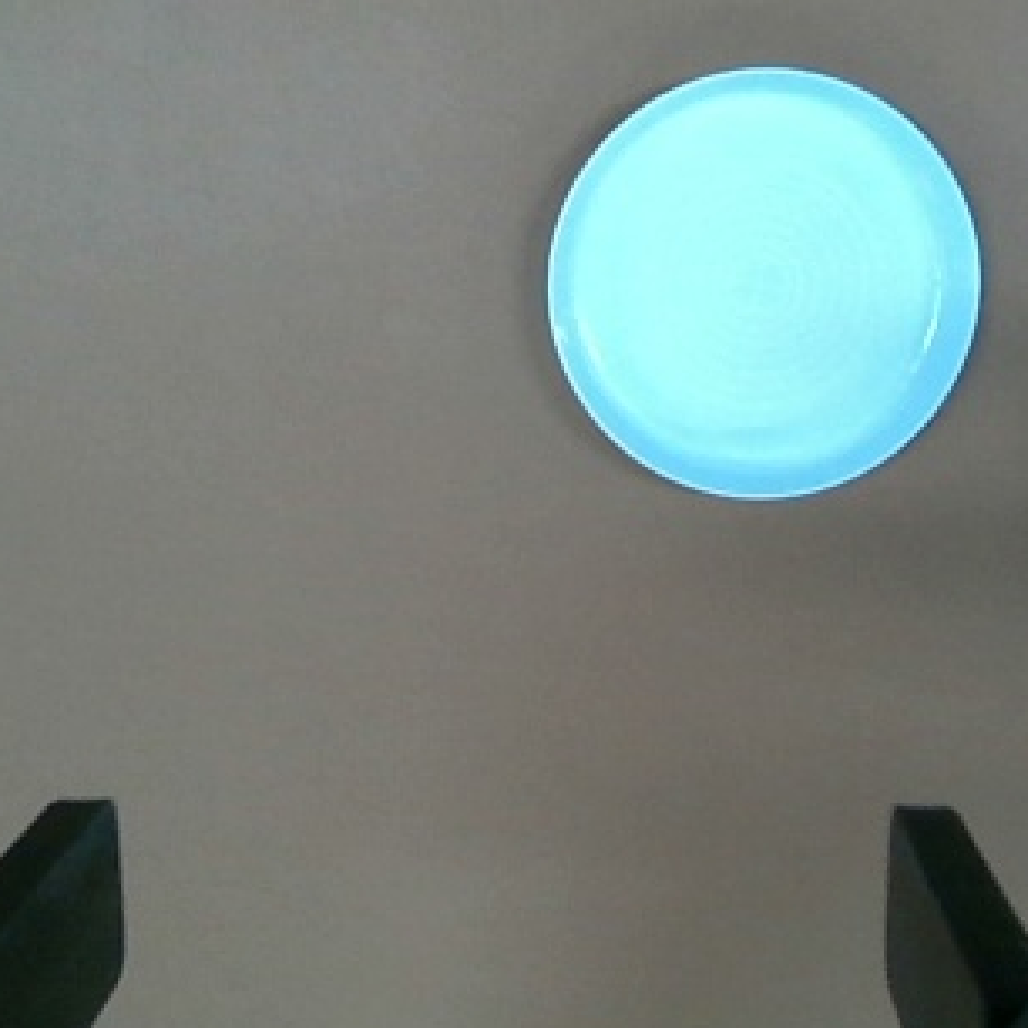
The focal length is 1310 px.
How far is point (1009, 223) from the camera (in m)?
0.573
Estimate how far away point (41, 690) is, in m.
0.612
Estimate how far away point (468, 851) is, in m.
0.619
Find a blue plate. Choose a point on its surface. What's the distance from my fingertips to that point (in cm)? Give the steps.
Where the fingertips would meet: at (503, 879), depth ≈ 16.4 cm
Blue plate: at (764, 246), depth ≈ 57.1 cm
Forward = object depth − fingertip depth = 57.1 − 16.4 = 40.7 cm
Right of the fingertips ≈ 8.9 cm
Down from the fingertips ≈ -12.4 cm
Total distance = √(forward² + right² + down²) = √(40.7² + 8.9² + (-12.4)²) = 43.5 cm
